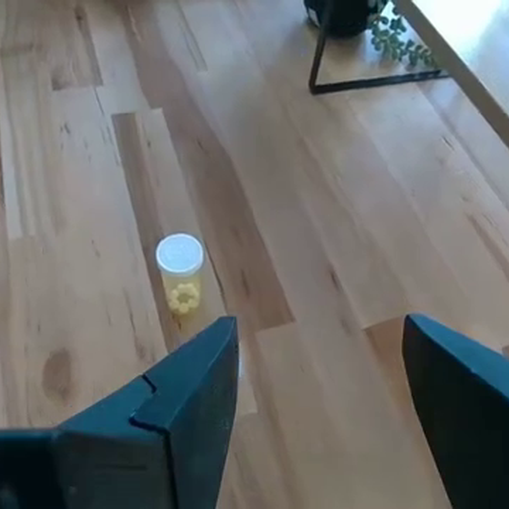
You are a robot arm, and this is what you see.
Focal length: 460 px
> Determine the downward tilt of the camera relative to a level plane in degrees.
57
